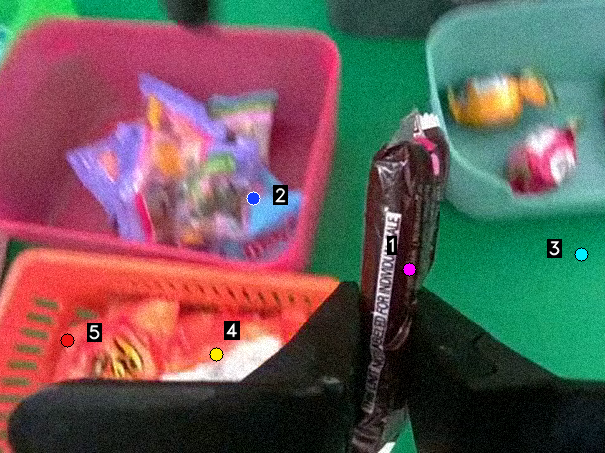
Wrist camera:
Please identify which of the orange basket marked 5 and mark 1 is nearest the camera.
mark 1
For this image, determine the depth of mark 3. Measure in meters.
0.209
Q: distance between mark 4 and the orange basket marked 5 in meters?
0.069
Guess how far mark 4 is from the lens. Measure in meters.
0.183
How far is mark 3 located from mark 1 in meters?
0.182
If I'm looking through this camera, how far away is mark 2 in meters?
0.207
